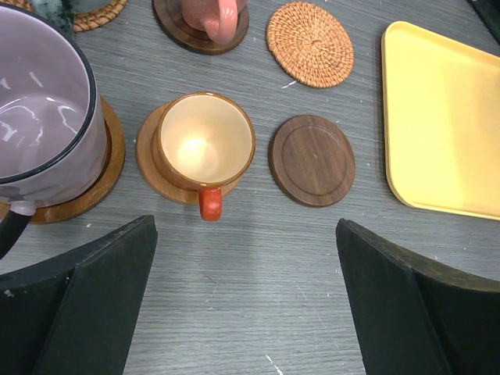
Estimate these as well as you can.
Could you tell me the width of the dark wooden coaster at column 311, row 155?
8.7 centimetres

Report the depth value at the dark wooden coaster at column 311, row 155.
28.6 centimetres

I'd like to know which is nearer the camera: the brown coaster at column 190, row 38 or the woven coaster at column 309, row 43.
the brown coaster

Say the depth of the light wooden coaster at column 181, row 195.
23.9 centimetres

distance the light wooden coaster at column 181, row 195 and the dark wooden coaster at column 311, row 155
12.5 centimetres

